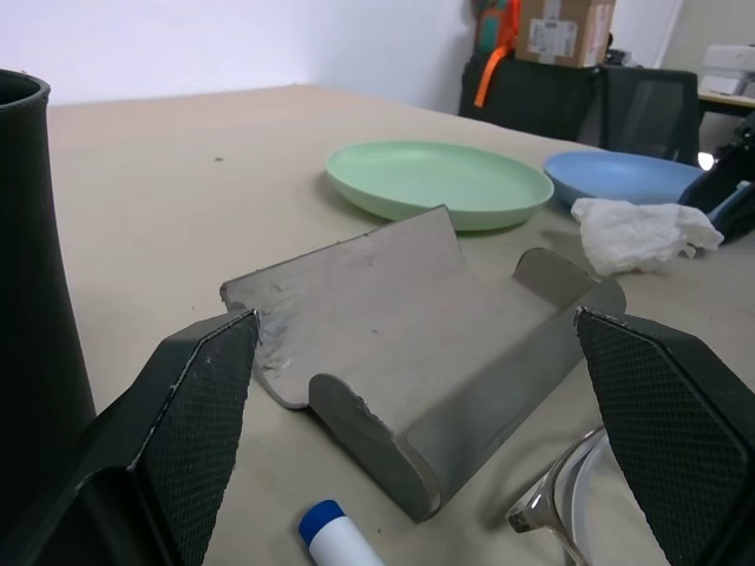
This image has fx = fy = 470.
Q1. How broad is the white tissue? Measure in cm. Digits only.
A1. 4.2

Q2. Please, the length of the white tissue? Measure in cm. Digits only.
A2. 8.0

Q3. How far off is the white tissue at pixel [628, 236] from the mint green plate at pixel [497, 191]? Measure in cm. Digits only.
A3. 13.0

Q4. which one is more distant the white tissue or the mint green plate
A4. mint green plate

